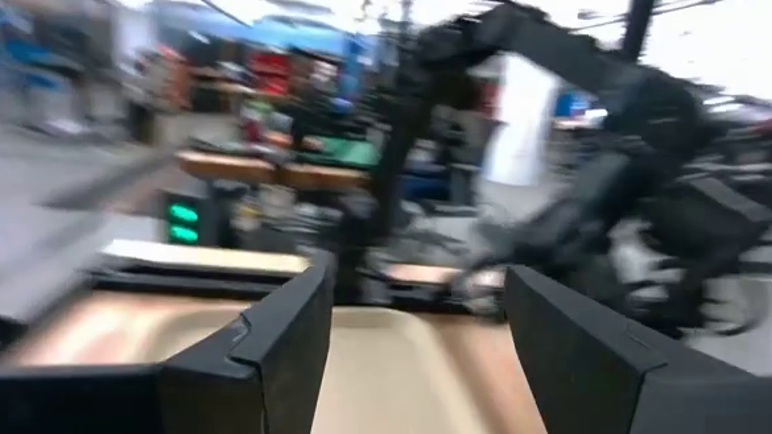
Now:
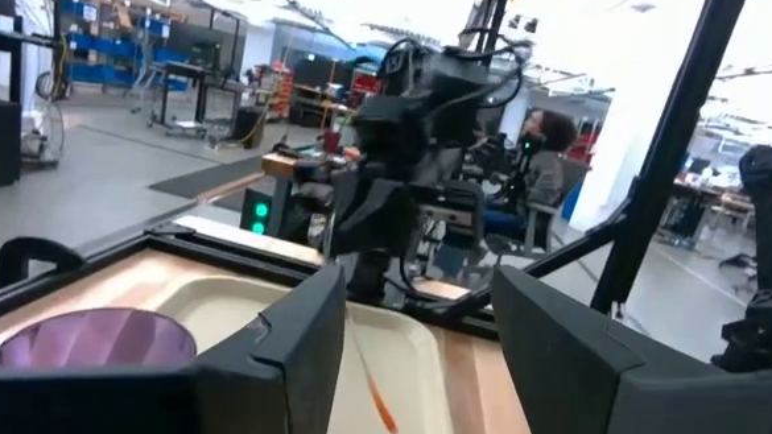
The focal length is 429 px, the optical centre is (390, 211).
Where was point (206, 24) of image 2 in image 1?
[71, 12]
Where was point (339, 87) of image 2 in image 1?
[237, 68]
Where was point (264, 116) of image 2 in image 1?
[162, 109]
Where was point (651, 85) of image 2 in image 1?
hidden
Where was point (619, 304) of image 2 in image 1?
hidden
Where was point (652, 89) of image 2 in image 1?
hidden
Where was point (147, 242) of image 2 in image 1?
[91, 284]
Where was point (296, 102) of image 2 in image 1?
[191, 88]
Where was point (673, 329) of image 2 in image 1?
hidden
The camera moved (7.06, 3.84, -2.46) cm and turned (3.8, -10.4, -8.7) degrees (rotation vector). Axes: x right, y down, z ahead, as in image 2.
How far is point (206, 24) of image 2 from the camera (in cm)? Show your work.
In image 1: (71, 12)
Lens distortion: small
Corrected for the turn = (71, 12) rotated by (-3.8, 10.4, 8.7) degrees = (211, 29)
Parallax in x = 211 - 206 = 5 px, too small to triangulate
Depth by eye: about 537.4 cm
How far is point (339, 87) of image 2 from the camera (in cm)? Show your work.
In image 1: (237, 68)
Lens distortion: small
Corrected for the turn = (237, 68) rotated by (-3.8, 10.4, 8.7) degrees = (342, 90)
Parallax in x = 342 - 339 = 3 px, too small to triangulate
Depth by eye: about 534.6 cm
